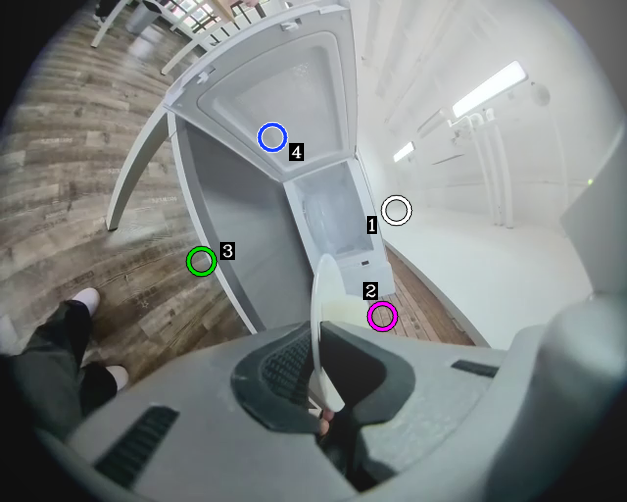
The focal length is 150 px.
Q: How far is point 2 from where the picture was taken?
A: 0.975 m
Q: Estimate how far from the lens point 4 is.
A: 0.250 m
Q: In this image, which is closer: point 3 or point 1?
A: point 3
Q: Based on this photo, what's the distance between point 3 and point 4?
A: 0.914 m
